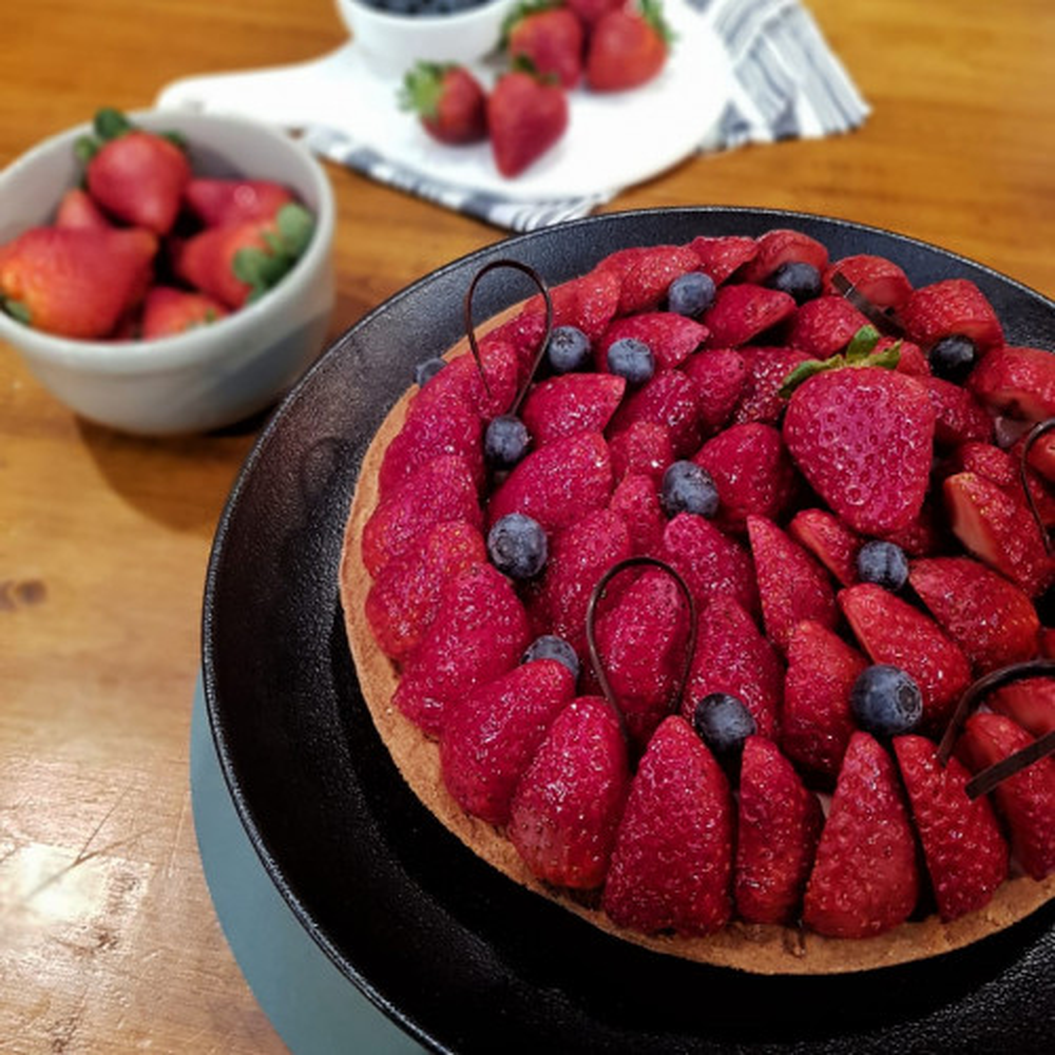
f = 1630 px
How long is the red strawberry at (674, 840)?
4.0 centimeters.
Measure how far the chocolate curl decoration at (593, 619) and the red strawberry at (674, 840) are from each other.
5.2 centimeters.
I'm curious how wide the blueberry at (885, 701) is.
1.4 centimeters.
would the chocolate curl decoration at (593, 619) be more than 3.8 centimeters across
(yes/no)
No.
Estimate the physical length of the chocolate curl decoration at (593, 619) from the picture.
3.5 centimeters.
